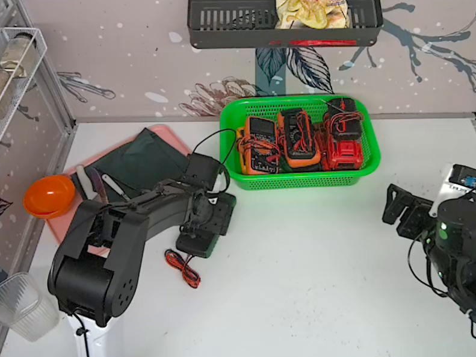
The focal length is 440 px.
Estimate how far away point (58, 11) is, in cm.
101.9
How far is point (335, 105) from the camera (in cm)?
106.1
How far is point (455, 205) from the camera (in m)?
0.60
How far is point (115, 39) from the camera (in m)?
1.09
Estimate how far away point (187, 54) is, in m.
1.13
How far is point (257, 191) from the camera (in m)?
1.06
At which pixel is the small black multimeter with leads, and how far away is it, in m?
(345, 122), 1.026 m
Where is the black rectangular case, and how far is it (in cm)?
(299, 144), 100.5 cm
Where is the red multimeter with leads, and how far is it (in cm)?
(342, 135), 102.1 cm
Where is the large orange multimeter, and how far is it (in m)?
(309, 160), 1.043 m
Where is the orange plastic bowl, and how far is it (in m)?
(49, 197), 1.022 m
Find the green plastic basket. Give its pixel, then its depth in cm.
(234, 110), 114.4 cm
